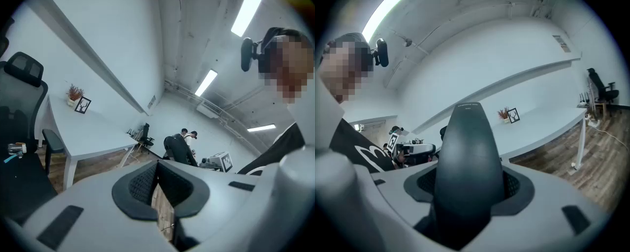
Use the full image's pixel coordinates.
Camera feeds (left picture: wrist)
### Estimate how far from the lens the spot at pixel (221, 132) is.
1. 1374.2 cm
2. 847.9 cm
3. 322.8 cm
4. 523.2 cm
3

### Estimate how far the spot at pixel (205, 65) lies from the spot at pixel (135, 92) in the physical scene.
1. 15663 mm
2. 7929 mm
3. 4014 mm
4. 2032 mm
4

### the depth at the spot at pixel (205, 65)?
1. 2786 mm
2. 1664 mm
2

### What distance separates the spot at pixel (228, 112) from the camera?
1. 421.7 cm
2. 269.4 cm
2

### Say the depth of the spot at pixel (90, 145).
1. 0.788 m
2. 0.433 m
2

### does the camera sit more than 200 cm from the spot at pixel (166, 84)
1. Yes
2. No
1

